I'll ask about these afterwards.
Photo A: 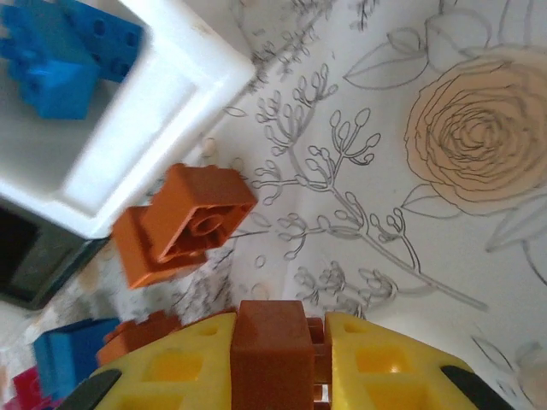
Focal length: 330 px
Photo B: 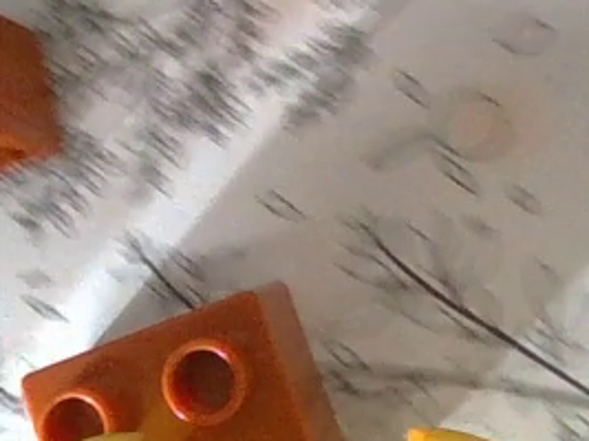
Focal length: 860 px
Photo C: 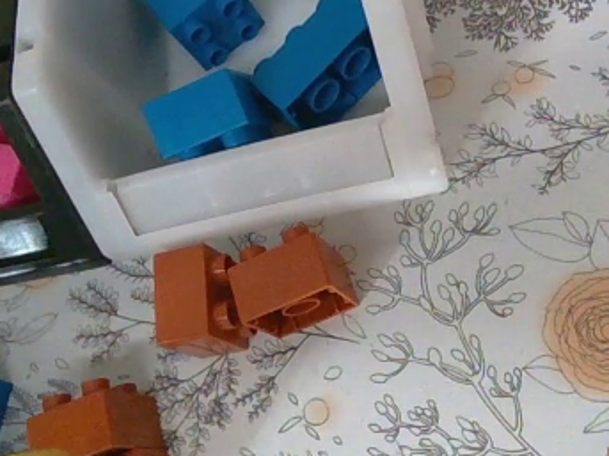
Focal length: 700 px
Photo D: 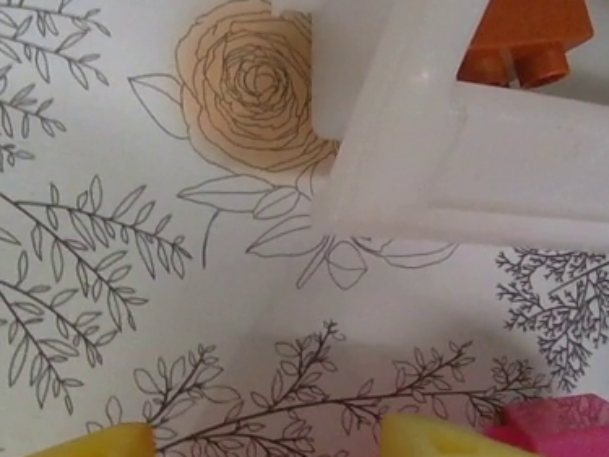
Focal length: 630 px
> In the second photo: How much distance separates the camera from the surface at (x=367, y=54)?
around 117 mm
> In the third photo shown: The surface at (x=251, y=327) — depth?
around 240 mm
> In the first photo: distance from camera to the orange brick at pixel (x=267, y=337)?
around 79 mm
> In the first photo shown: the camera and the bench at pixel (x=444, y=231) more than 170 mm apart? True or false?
false
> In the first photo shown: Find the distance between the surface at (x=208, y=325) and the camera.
around 83 mm
